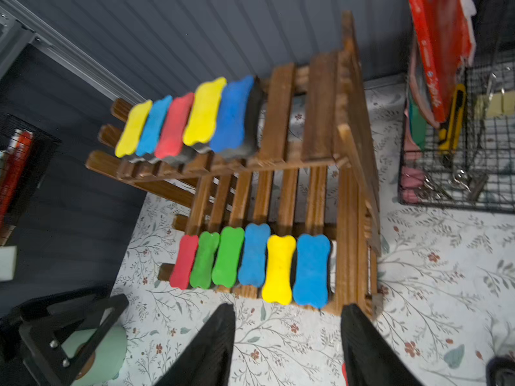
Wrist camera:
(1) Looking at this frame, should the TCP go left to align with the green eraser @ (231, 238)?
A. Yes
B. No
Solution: A
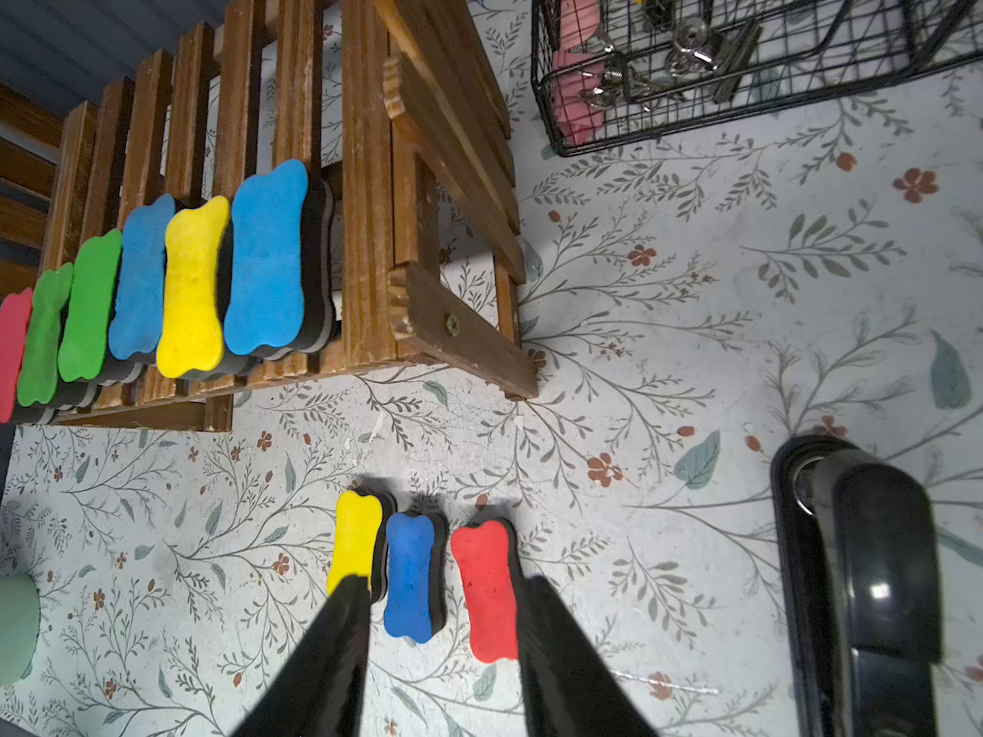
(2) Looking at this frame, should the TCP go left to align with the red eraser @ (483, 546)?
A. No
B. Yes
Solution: A
